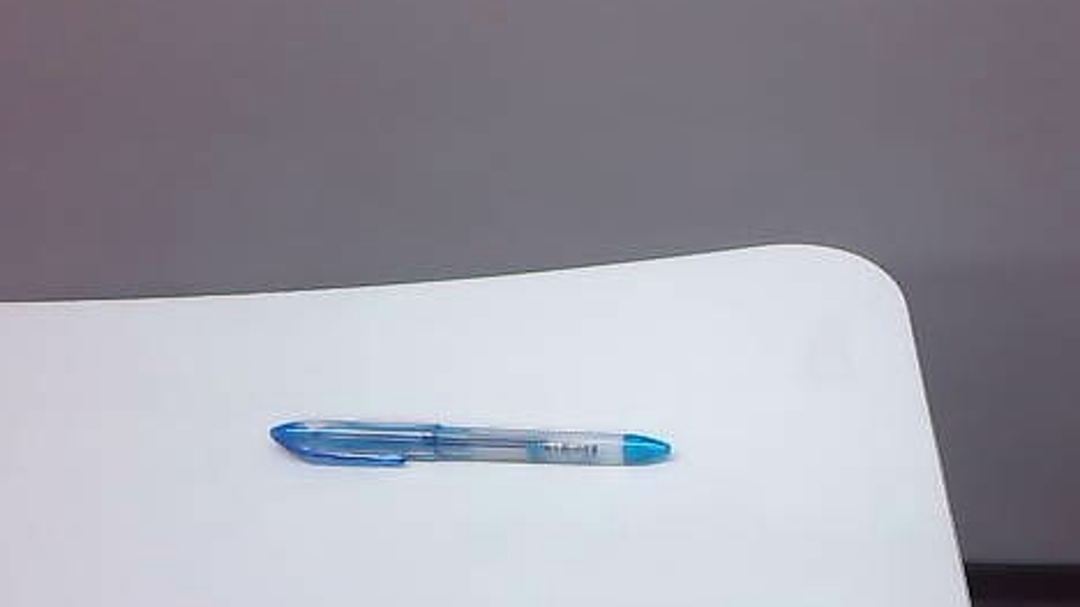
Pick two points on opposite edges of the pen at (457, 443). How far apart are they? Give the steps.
Real size ≈ 15.0 cm
Edge pixels: (280, 443), (668, 443)
Size in the image = 668 - 280 = 388 px
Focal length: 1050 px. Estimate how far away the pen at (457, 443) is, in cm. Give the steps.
Depth = focal length · real size / size in the image = 1050 · 15.0 / 388 = 40.6 cm
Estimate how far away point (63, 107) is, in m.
0.81
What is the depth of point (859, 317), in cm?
44.0
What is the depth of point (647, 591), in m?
0.34
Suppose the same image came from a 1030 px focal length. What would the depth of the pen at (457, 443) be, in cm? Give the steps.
Depth = focal length · real size / size in the image = 1030 · 15.0 / 388 = 39.8 cm
